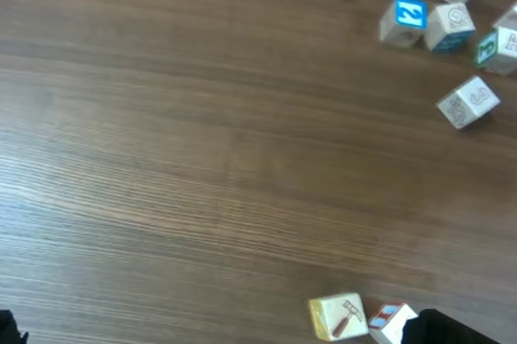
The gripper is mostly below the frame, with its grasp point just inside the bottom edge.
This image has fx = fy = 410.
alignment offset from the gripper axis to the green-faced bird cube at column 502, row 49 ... 261 mm right, 24 mm up
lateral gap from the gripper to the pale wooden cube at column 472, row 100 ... 223 mm right
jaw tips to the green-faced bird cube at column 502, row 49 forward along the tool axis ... 319 mm
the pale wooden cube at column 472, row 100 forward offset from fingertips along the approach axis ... 282 mm
